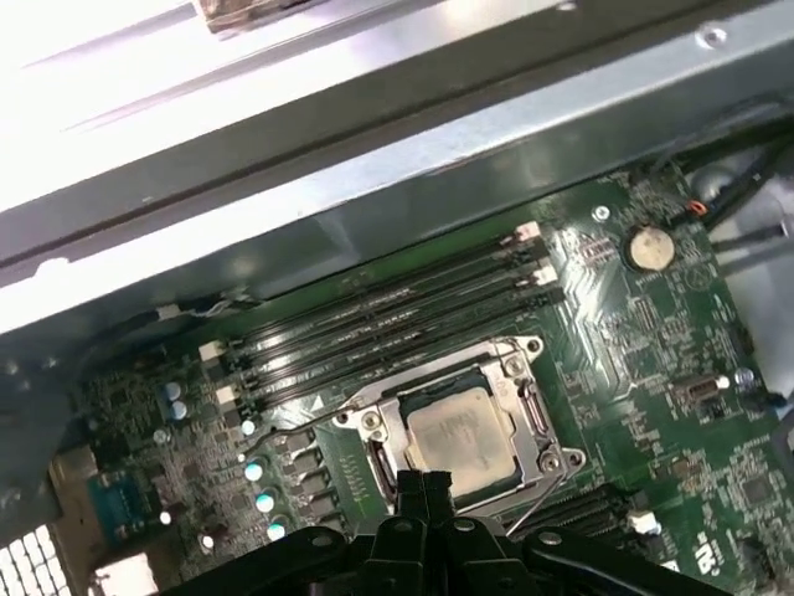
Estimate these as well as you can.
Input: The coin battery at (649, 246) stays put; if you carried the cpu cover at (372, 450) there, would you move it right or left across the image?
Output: Right
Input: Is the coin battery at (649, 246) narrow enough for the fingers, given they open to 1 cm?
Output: No
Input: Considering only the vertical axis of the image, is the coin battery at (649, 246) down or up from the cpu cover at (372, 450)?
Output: Up
